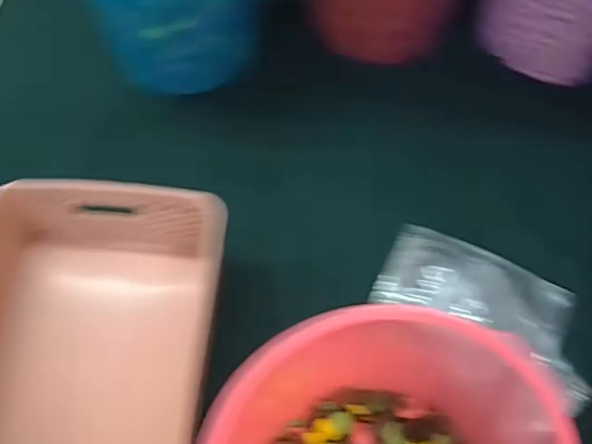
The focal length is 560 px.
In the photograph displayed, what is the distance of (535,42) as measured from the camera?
0.58 meters

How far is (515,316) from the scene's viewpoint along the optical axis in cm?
47.9

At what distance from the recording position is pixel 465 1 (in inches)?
23.16

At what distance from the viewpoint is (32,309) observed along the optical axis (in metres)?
0.47

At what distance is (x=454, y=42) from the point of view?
2.131ft

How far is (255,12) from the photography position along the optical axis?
22.86 inches
